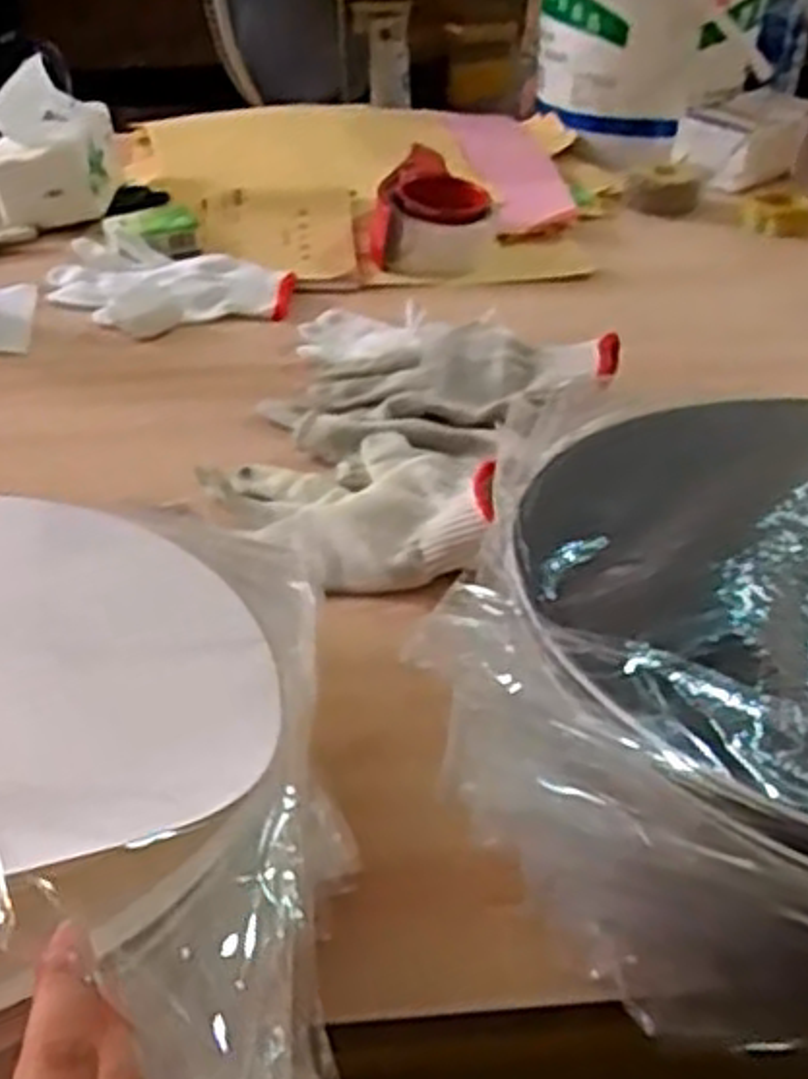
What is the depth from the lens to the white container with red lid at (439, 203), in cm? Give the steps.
Edge pixels: (421, 145), (421, 278)
Real size across the line of sight ≈ 11.7 cm
Size in pixels = 278 - 145 = 133 px
Focal length ≈ 1160 px
Distance = focal length * real size / size in pixels = 1160 * 11.7 / 133 = 102.0 cm
